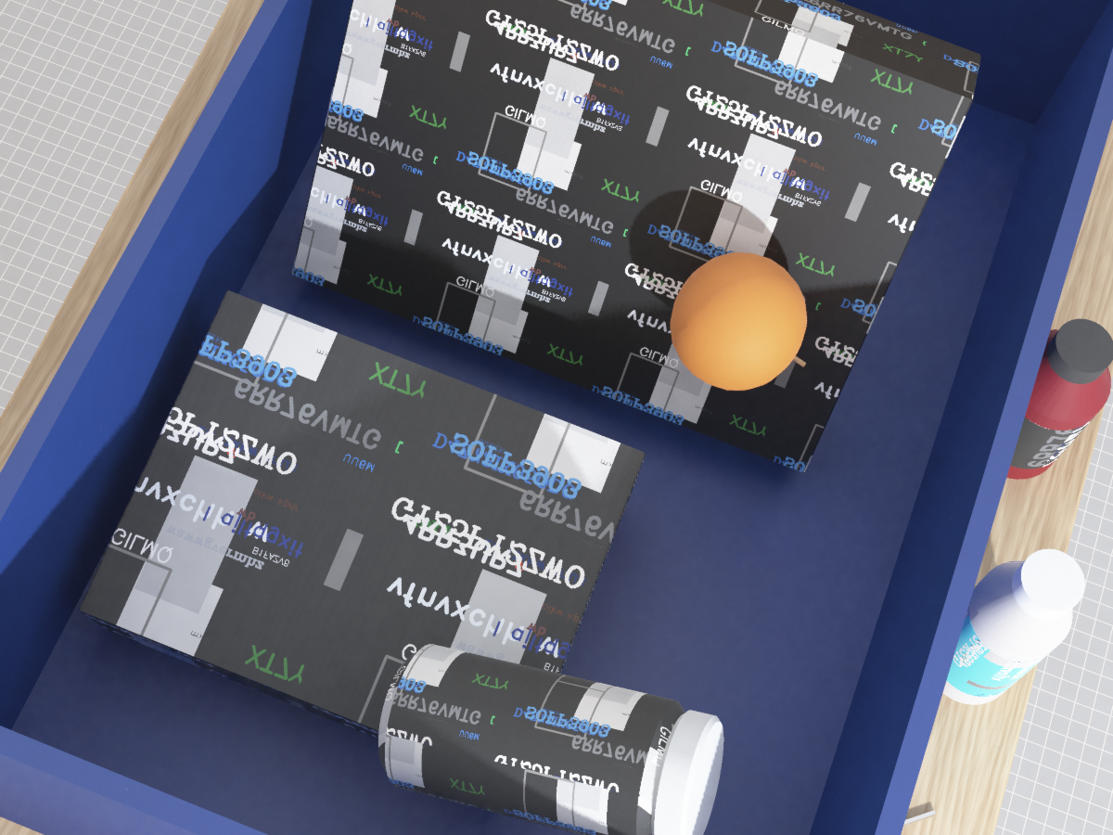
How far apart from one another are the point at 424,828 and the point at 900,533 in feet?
0.970

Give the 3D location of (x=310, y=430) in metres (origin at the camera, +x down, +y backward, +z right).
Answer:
(0.006, -0.897, -0.118)

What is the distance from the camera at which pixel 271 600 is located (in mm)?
876

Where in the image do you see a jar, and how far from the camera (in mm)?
[548, 746], 782 mm

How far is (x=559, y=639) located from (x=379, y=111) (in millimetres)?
274

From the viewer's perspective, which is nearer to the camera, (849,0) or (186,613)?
(186,613)

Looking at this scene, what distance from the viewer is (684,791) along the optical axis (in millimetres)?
766

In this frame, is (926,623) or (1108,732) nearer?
(926,623)

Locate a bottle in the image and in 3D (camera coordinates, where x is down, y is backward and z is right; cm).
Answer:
(1013,623), at (9.6, -87.3, 21.3)

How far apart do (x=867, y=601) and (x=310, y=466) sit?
30.1 centimetres

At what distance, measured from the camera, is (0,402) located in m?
1.760

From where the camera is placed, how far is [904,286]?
41.64 inches

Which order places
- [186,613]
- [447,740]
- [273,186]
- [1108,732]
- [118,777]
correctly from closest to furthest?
1. [118,777]
2. [447,740]
3. [186,613]
4. [273,186]
5. [1108,732]

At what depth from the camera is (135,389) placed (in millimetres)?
892

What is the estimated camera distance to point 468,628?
0.876 meters

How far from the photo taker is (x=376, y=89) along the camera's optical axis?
0.919 metres

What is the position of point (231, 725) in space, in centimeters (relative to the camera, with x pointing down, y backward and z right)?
(15.1, -91.7, -15.9)

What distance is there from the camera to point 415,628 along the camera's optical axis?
2.871 feet

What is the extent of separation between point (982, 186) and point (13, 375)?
102.7 cm
